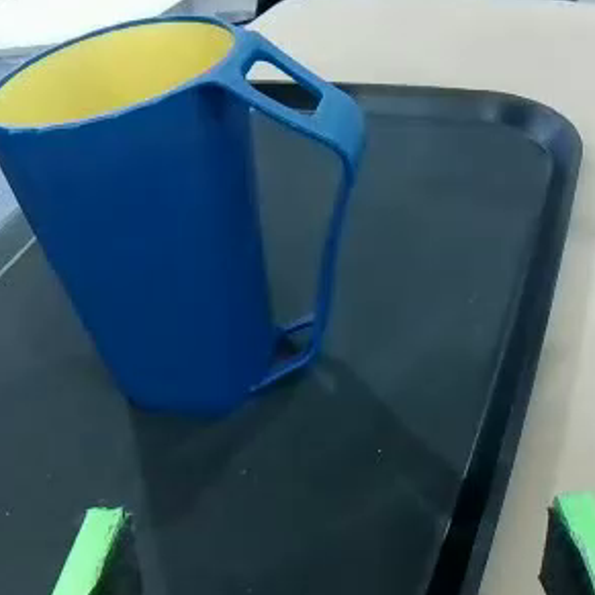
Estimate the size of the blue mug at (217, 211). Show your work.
Real size ~ 13.2 cm
Endpoints: (121, 26), (299, 367)
Size in pixels = sqrt((299 - 121)**2 + (367 - 26)**2) = 385 px
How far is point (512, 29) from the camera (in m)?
0.49
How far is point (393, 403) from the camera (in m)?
0.24
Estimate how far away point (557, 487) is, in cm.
21.7
